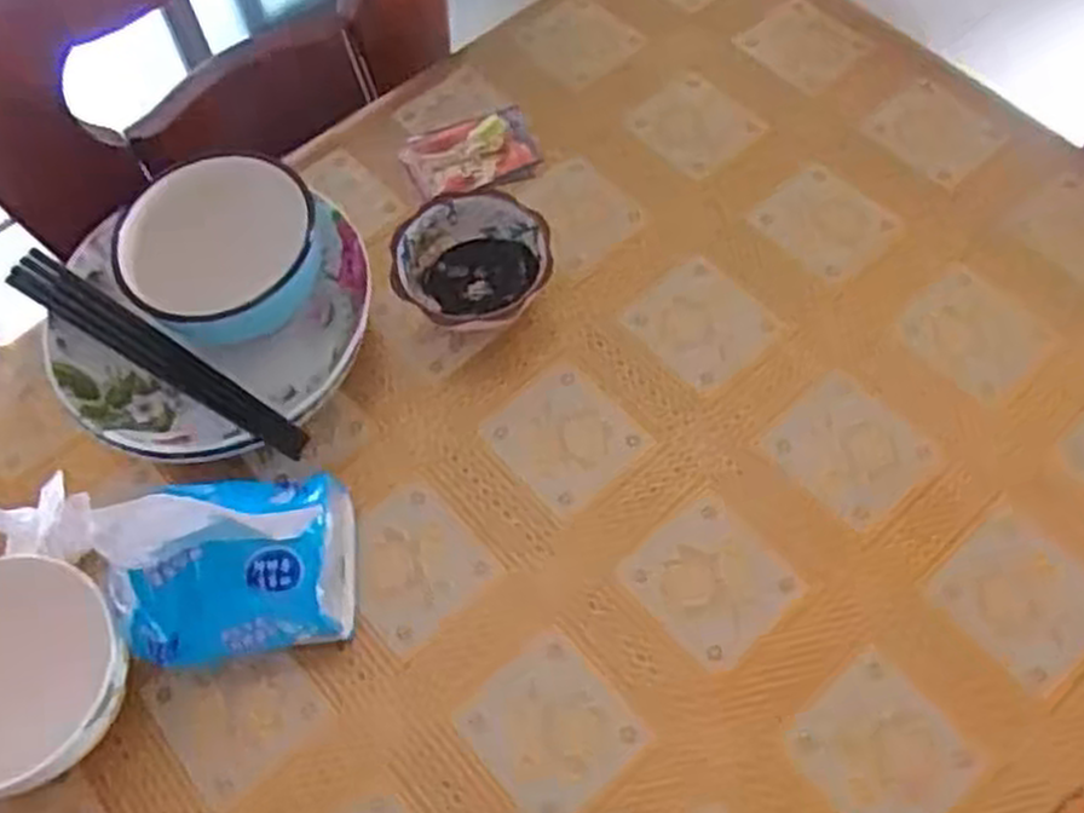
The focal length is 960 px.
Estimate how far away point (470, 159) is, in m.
0.695
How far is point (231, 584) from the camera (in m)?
0.462
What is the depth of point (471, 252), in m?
0.611
